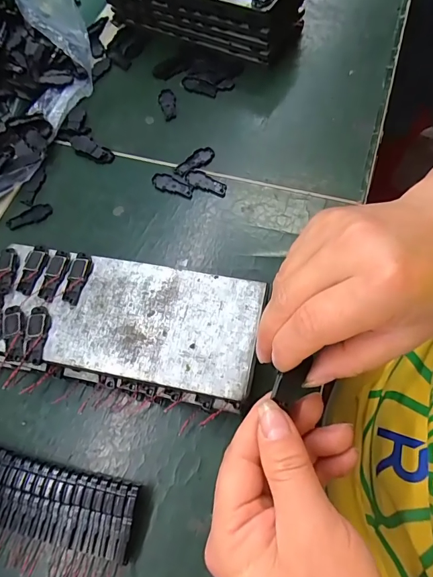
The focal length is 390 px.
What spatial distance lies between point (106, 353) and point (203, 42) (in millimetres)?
339

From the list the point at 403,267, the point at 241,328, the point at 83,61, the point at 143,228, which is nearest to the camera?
the point at 403,267

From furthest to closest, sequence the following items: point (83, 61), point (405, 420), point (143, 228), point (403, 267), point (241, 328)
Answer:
1. point (83, 61)
2. point (143, 228)
3. point (405, 420)
4. point (241, 328)
5. point (403, 267)

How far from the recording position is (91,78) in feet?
1.318

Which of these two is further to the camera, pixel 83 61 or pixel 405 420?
pixel 83 61

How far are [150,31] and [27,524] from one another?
46.7 cm

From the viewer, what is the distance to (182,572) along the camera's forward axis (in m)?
0.229

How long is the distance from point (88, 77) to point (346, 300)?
14.73 inches

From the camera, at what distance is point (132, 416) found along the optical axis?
0.877 feet

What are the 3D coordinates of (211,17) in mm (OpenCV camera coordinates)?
(-5, -262, 373)

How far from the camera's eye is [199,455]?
0.253 metres

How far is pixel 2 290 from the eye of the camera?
281 millimetres

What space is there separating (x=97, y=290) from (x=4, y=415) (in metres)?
0.107

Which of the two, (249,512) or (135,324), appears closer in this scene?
(249,512)

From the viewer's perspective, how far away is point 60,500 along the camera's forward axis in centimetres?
23.7

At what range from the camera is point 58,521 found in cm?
23.5

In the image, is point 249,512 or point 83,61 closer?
point 249,512

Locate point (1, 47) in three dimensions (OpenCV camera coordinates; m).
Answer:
(-0.237, -0.265, 0.427)

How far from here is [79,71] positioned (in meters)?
0.402

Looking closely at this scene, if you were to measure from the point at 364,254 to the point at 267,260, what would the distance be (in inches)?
5.51

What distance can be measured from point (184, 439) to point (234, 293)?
99 mm

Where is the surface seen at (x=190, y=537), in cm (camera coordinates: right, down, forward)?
(-1.5, 14.4, 23.5)

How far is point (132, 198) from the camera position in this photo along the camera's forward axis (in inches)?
13.35
